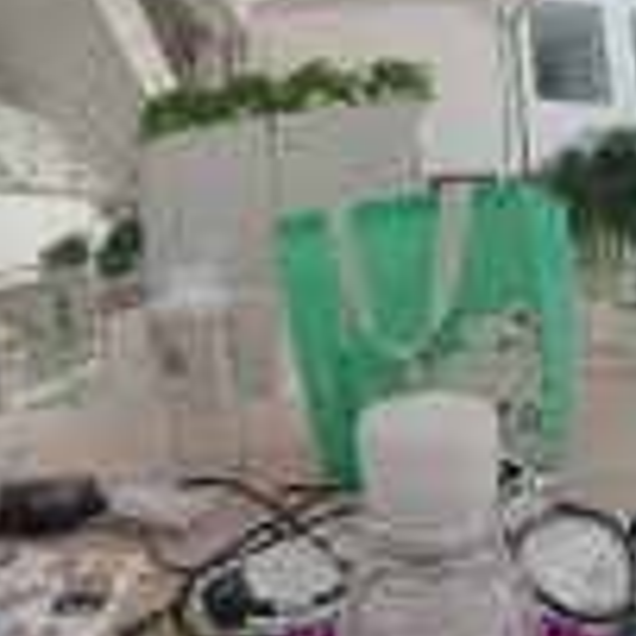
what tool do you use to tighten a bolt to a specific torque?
A torque wrench
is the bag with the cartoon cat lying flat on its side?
No, it's standing upright.
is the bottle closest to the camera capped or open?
It's capped.
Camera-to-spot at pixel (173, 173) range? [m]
2.87
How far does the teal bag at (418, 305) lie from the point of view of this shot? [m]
0.45
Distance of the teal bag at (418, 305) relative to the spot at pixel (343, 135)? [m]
2.46
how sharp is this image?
It's quite blurry and low-res, so fine details and small text are hard to make out.
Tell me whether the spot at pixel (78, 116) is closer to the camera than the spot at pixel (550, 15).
yes
